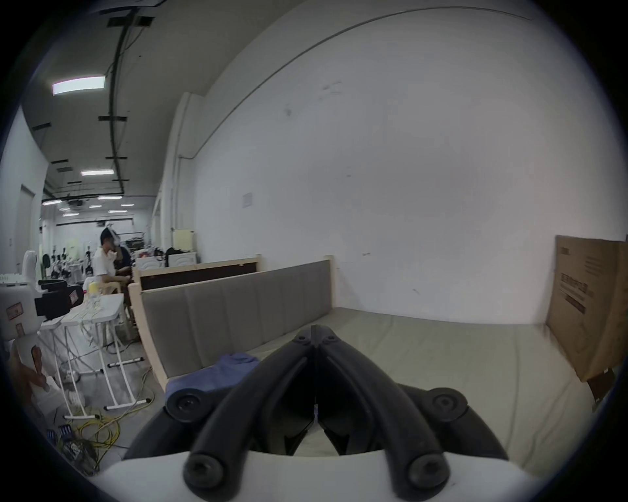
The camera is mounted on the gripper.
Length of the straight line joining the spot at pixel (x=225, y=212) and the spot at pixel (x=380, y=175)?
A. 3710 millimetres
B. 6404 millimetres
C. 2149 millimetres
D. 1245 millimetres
C.
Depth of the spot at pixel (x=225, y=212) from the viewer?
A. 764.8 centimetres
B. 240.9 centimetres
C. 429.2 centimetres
B.
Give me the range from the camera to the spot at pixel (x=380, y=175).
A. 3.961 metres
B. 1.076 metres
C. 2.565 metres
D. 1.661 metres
B.
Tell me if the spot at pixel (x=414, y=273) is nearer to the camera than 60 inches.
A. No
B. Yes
B.
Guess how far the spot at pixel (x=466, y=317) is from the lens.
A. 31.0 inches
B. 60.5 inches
A.
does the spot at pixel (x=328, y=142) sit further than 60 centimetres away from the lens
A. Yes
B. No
A.
